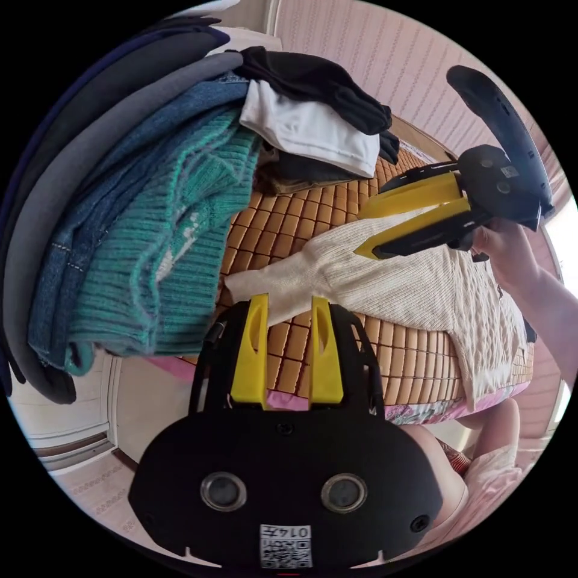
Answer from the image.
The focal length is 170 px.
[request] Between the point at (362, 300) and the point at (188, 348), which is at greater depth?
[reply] the point at (362, 300)
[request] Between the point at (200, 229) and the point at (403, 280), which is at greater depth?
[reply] the point at (403, 280)
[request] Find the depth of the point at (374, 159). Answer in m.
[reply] 0.193 metres
